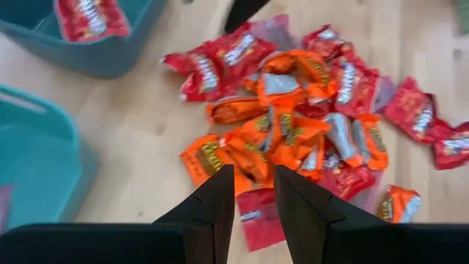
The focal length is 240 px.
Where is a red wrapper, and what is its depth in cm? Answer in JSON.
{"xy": [451, 145], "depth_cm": 30.2}
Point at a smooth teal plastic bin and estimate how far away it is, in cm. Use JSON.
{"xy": [103, 58], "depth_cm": 22.9}
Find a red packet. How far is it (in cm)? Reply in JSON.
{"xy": [91, 19], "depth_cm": 28.3}
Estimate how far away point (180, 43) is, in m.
0.309
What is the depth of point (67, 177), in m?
0.235
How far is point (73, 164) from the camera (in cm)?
23.9
